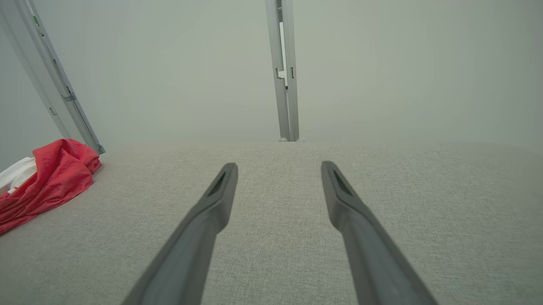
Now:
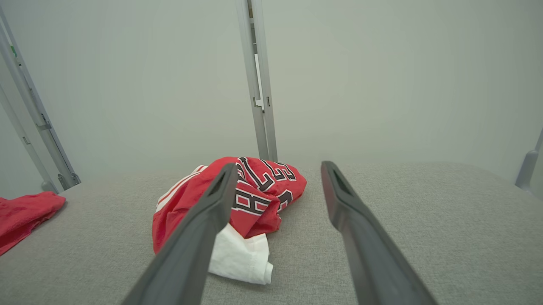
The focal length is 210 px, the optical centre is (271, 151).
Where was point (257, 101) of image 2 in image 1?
[280, 73]
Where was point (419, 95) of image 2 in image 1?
[464, 69]
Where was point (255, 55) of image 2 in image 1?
[280, 23]
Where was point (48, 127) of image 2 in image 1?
[73, 98]
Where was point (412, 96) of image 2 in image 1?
[456, 71]
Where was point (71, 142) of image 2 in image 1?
[95, 114]
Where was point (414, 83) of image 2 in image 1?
[459, 55]
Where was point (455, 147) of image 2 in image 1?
[498, 130]
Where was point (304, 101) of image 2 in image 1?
[332, 74]
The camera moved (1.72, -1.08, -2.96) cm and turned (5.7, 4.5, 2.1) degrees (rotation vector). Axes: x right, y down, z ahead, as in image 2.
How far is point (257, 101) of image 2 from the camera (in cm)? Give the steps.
Match in image 1: (280, 73)
Lens distortion: small
Corrected for the turn = (280, 73) rotated by (-5.7, -4.5, -2.1) degrees = (261, 96)
Disparity in y = 96 - 101 = -5 px, too small to triangulate
Depth ~ 79.0 cm
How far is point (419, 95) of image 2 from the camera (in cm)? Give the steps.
Match in image 1: (464, 69)
Lens distortion: too large to triangulate
Depth ~ 69.0 cm
